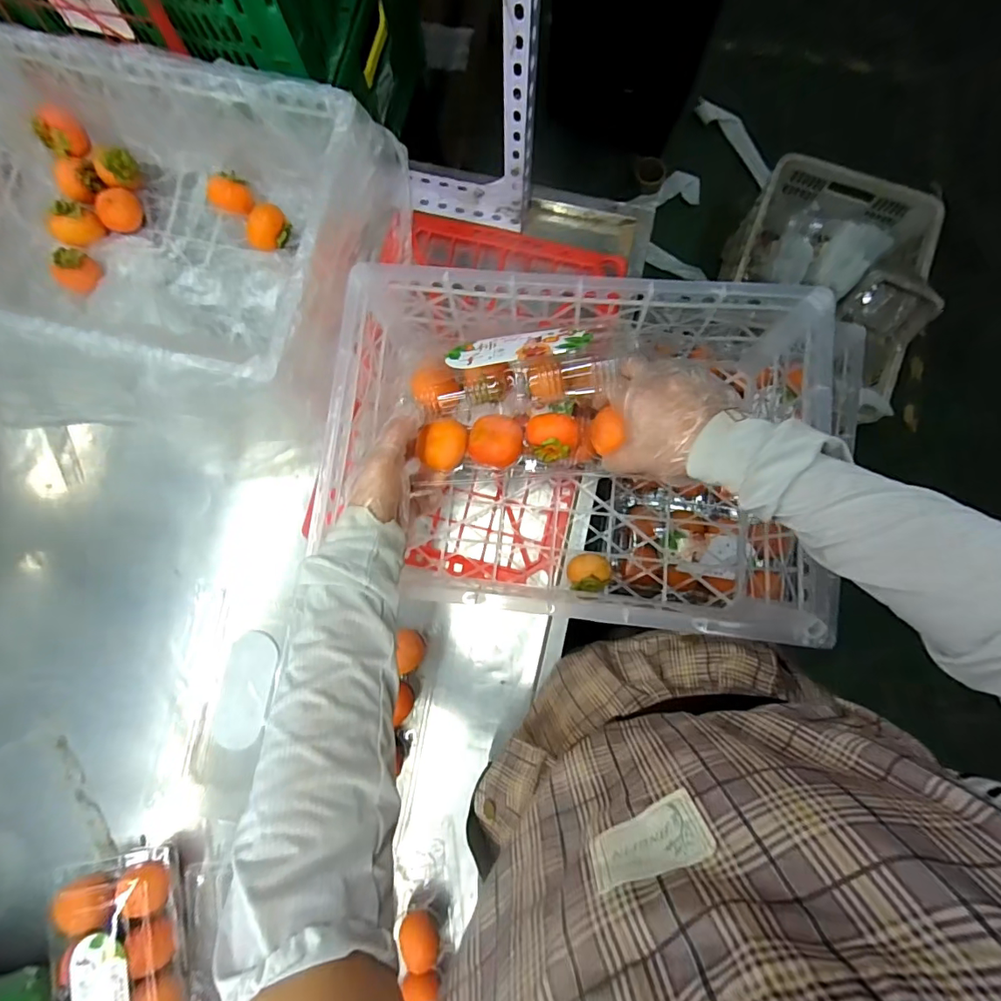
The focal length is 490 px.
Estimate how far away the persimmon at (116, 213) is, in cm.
64.7
